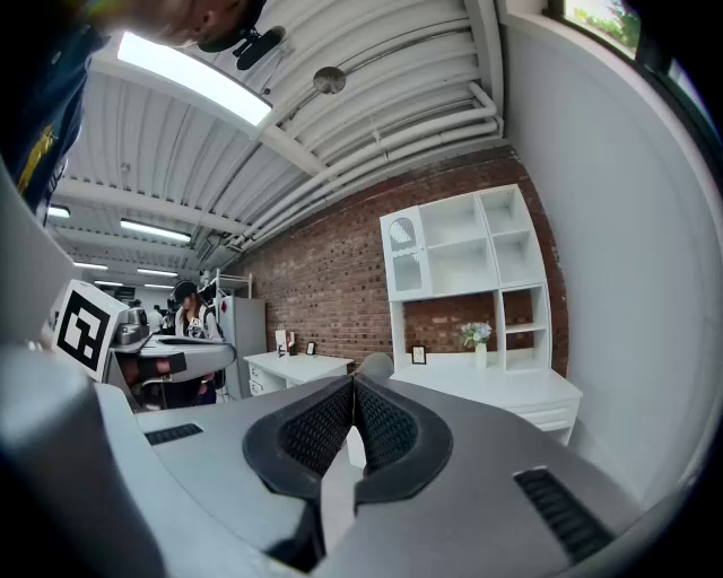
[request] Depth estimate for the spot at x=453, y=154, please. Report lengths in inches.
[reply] 50.6 inches.
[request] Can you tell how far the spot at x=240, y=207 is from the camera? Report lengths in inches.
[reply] 86.1 inches.
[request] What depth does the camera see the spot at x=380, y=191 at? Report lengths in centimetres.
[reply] 166.9 centimetres.
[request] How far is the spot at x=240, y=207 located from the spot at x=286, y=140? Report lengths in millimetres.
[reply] 1451 millimetres.
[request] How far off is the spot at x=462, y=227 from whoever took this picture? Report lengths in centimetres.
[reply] 118.7 centimetres.
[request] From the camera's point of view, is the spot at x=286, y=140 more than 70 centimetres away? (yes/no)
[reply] Yes.
